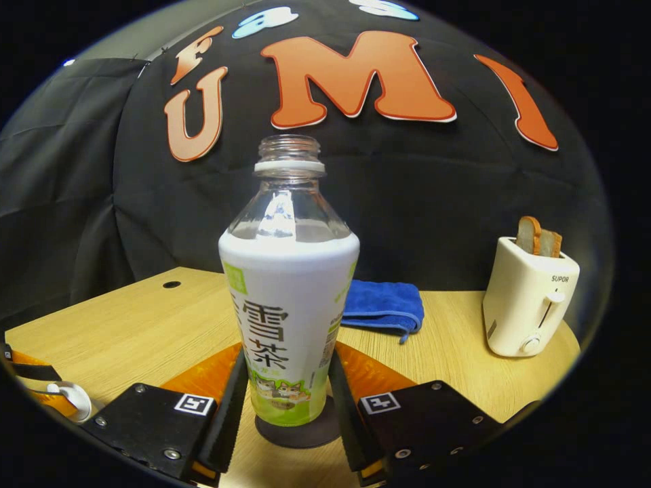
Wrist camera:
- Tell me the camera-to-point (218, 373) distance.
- 8.6 centimeters.
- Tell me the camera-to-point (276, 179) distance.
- 7.9 centimeters.
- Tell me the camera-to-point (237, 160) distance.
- 42.0 centimeters.
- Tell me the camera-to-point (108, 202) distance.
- 49.7 centimeters.
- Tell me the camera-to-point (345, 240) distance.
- 7.8 centimeters.
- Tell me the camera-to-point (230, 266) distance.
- 6.9 centimeters.
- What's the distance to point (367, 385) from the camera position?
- 8.5 centimeters.
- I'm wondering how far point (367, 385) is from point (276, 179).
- 11.5 centimeters.
